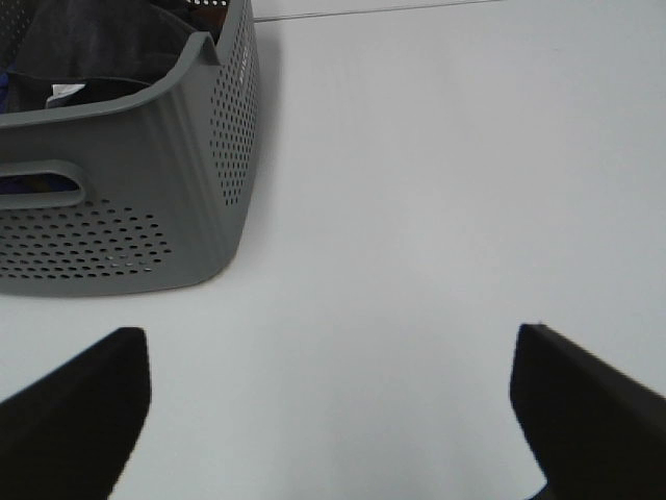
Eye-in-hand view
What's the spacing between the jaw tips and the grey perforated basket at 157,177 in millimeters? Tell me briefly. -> Estimated at 240 mm.
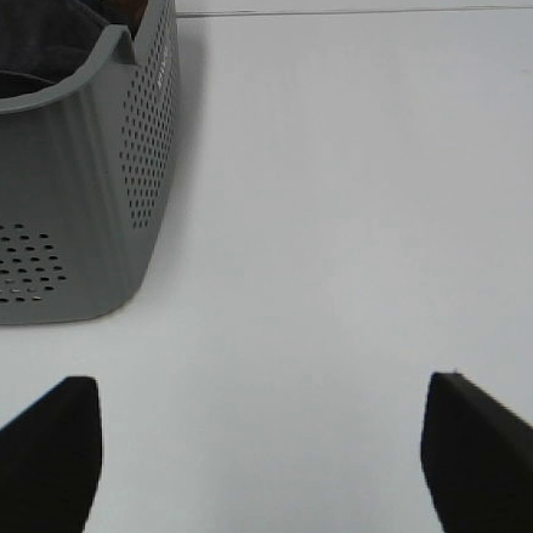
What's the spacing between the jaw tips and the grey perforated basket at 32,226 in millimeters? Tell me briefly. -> Estimated at 261 mm.
